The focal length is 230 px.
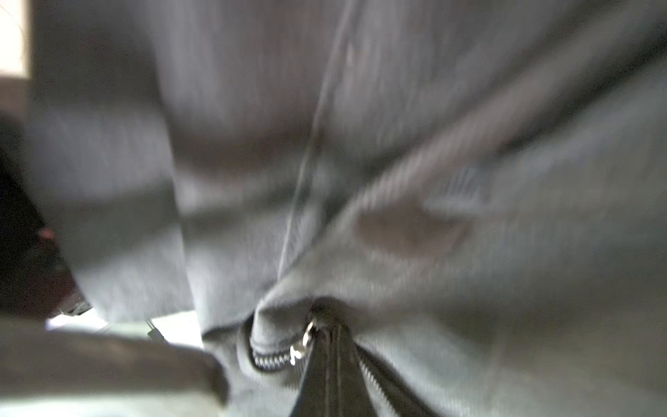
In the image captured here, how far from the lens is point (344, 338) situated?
0.280ft

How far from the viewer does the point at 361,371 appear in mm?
69

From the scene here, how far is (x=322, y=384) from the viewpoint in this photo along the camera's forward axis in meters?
0.065

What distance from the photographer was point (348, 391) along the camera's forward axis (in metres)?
0.062

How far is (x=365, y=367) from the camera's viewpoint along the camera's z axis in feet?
0.364

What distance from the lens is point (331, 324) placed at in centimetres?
9.9

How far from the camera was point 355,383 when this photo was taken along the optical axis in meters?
0.065

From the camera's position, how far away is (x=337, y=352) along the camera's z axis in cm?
7.7
